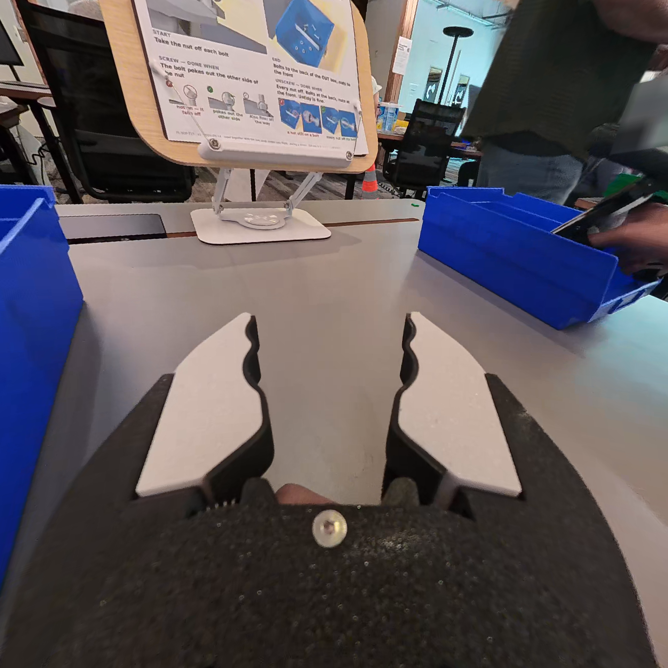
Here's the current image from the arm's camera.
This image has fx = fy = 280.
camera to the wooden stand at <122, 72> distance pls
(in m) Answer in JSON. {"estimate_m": 0.292}
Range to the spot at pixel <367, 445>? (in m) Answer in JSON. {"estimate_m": 0.201}
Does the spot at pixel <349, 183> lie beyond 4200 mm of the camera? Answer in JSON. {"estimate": false}
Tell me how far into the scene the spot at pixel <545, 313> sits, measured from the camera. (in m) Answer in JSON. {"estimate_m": 0.362}
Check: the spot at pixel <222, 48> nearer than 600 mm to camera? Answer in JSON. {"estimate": true}
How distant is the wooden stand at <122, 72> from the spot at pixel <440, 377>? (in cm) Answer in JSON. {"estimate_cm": 43.3}
